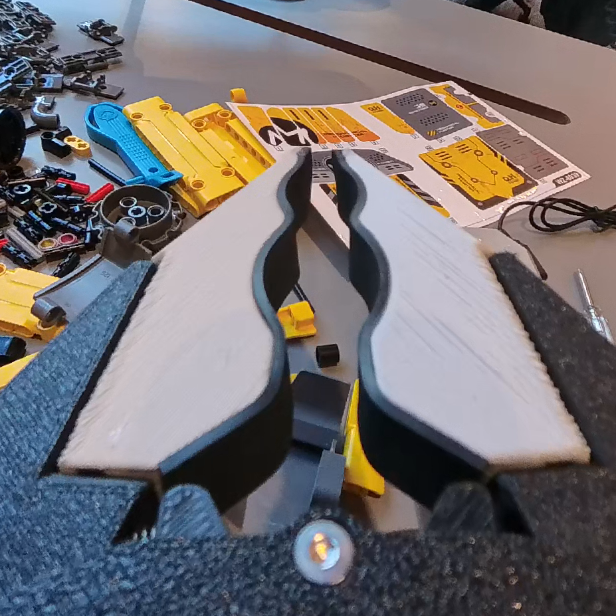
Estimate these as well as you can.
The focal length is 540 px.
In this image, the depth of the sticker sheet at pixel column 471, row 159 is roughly 31 cm.
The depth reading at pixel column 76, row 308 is 21 cm.
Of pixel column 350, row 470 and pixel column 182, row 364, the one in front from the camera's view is pixel column 182, row 364.
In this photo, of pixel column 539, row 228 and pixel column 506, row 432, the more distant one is pixel column 539, row 228.
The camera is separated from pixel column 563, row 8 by 163 cm.
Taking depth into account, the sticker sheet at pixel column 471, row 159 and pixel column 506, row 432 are 28 cm apart.
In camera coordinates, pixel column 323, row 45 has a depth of 39 cm.
